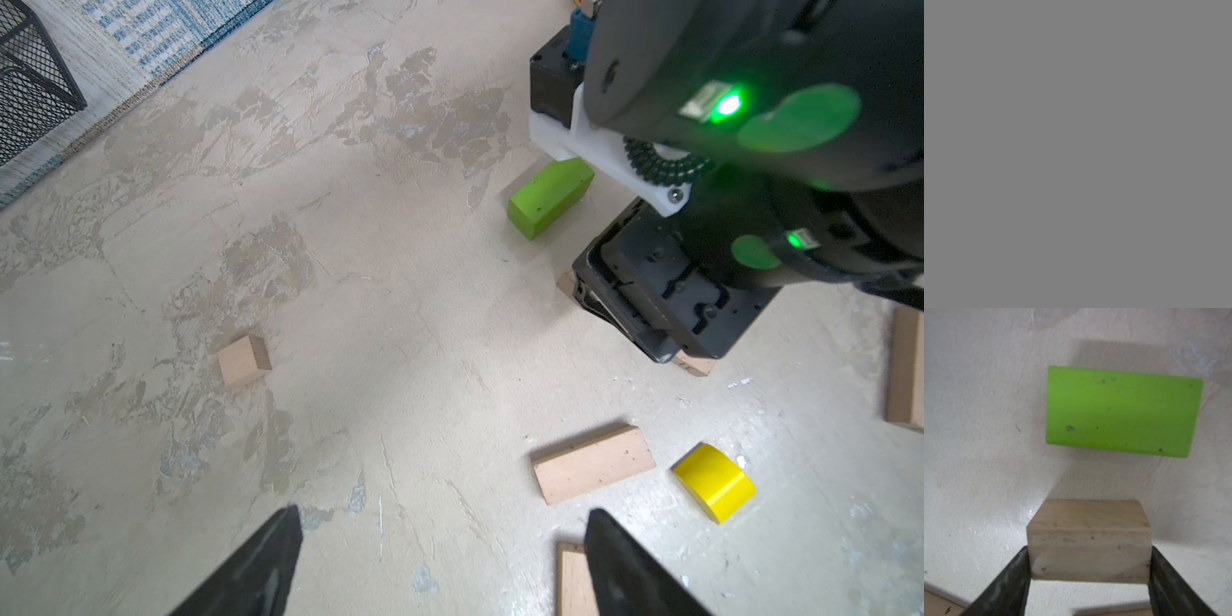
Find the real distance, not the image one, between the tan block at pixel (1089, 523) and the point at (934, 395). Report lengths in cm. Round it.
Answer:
11 centimetres
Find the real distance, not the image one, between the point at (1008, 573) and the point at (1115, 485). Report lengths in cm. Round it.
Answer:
7 centimetres
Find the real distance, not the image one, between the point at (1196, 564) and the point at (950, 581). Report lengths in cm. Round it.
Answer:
18 centimetres
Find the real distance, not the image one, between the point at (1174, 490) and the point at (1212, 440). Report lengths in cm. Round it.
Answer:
3 centimetres
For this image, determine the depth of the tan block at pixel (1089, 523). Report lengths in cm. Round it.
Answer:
8 centimetres
